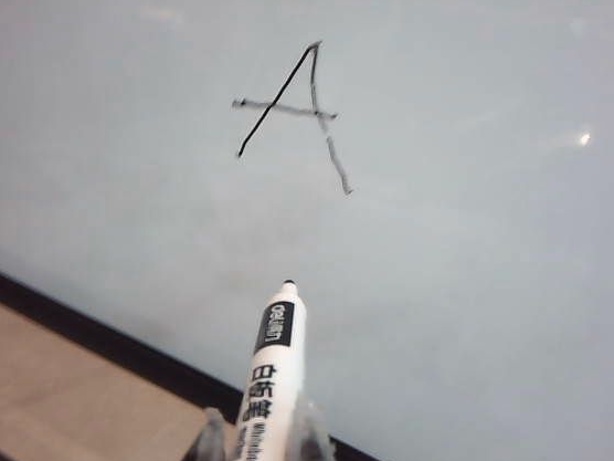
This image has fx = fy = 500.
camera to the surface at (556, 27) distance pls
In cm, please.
Approximately 28.7 centimetres.
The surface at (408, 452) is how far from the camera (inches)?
Looks like 16.0 inches.
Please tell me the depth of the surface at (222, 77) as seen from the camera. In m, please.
About 0.379 metres from the camera.
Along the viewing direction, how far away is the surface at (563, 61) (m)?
The surface at (563, 61) sits about 0.289 metres away.
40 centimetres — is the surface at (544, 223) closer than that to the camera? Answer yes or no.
Yes
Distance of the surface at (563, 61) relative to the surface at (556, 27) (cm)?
roughly 2.0 centimetres
